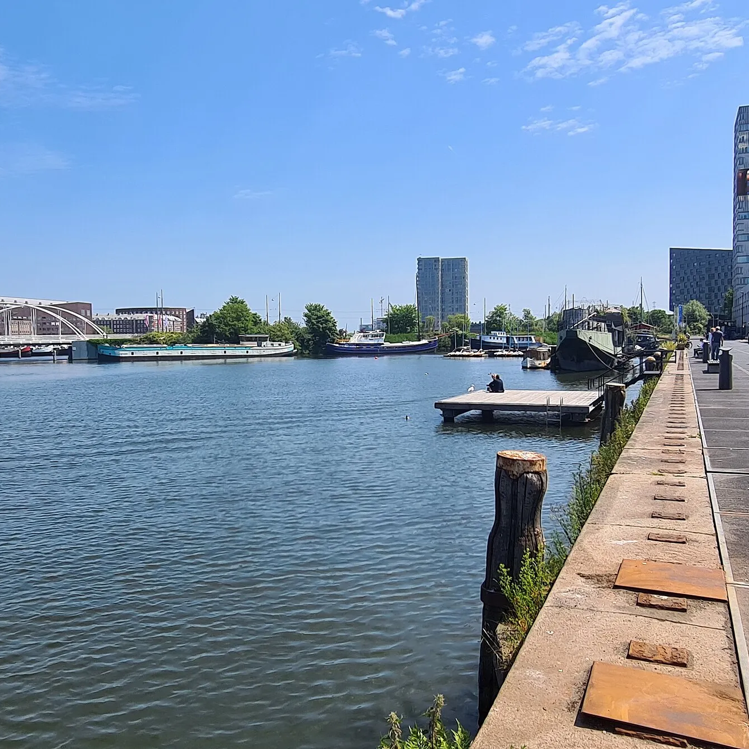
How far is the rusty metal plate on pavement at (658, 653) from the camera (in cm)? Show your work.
Opposite edges: (628, 649), (689, 658)
Real size ≈ 40.1 cm
Size in pixels = √((689 − 628)² + (658 − 649)²) = 62 px
Focal length ≈ 710 px
Distance = focal length × real size / size in pixels = 710 × 40.1 / 62 = 459.2 cm
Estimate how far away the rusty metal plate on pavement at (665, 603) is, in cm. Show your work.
Opposite edges: (636, 599), (687, 605)
Real size ≈ 39.9 cm
Size in pixels = √((687 − 636)² + (605 − 599)²) = 51 px
Distance = focal length × real size / size in pixels = 710 × 39.9 / 51 = 555.5 cm
